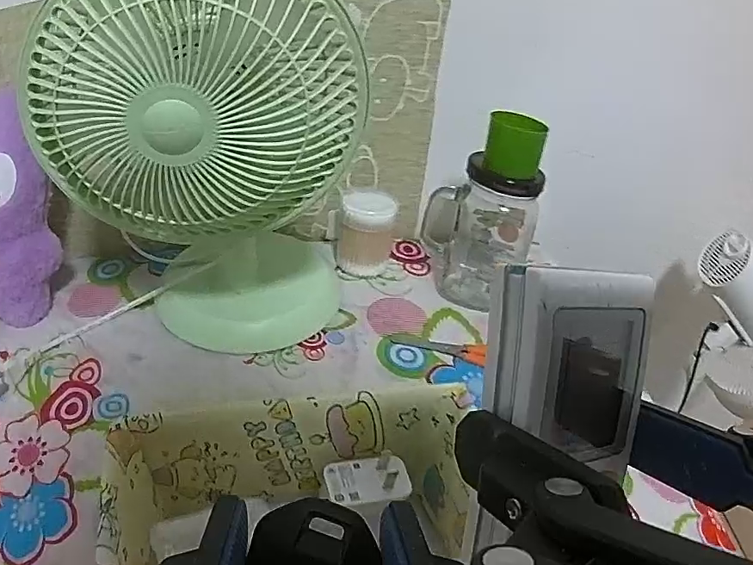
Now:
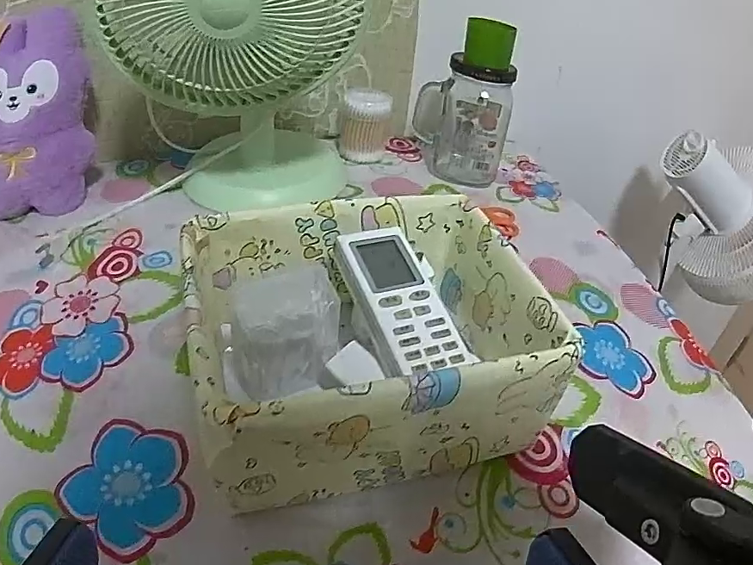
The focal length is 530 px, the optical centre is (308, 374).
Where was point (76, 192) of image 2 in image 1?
[40, 303]
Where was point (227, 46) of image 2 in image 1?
[178, 174]
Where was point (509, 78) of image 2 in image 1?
[536, 189]
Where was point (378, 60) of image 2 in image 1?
[387, 151]
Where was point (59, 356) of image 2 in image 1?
[3, 519]
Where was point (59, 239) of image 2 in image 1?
[16, 365]
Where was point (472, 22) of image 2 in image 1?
[496, 118]
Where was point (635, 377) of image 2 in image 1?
out of view
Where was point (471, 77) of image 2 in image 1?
[490, 187]
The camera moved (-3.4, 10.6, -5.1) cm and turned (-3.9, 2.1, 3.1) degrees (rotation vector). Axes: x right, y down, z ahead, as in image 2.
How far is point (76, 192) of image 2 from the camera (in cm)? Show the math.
Same point in image 1: (40, 303)
Lens distortion: too large to triangulate
Depth ≈ 49.4 cm
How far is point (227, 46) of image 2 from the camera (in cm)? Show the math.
Same point in image 1: (178, 174)
Lens distortion: too large to triangulate
Depth ≈ 32.8 cm
